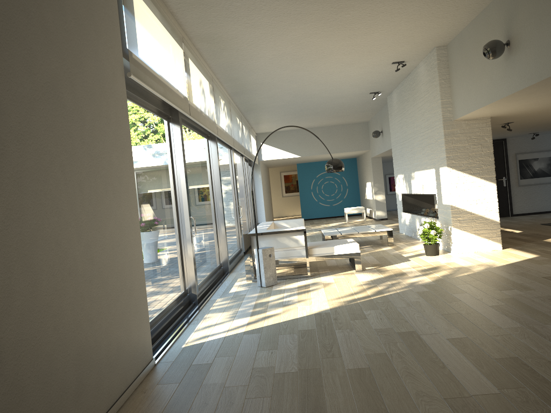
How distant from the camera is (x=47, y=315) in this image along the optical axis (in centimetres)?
208

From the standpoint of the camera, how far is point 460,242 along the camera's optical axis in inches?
276

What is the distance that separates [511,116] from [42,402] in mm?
7271

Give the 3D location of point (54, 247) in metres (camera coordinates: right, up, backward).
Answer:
(-1.02, -0.22, -2.19)

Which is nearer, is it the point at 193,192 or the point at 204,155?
the point at 193,192

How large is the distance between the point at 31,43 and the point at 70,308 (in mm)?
1244

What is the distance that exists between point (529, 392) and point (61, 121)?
274 cm

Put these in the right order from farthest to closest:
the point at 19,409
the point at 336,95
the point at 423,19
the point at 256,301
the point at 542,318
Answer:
1. the point at 336,95
2. the point at 423,19
3. the point at 256,301
4. the point at 542,318
5. the point at 19,409

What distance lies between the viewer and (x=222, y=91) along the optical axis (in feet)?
26.9

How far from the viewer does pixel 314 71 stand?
7.72 metres

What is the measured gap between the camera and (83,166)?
101 inches

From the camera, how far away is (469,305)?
419 cm

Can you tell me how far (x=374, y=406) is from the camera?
245cm

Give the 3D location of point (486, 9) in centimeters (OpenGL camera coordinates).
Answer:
(244, 221, -552)

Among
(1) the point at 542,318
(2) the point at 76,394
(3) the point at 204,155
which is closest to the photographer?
(2) the point at 76,394

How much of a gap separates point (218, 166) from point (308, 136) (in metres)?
7.92

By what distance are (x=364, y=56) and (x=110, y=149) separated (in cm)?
513

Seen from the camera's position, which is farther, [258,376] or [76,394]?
[258,376]

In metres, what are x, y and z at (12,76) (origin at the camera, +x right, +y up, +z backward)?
(-1.10, 0.52, -1.99)

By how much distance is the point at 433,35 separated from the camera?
6398mm

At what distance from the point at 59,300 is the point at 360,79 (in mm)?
7454

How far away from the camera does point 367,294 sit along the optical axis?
495 centimetres
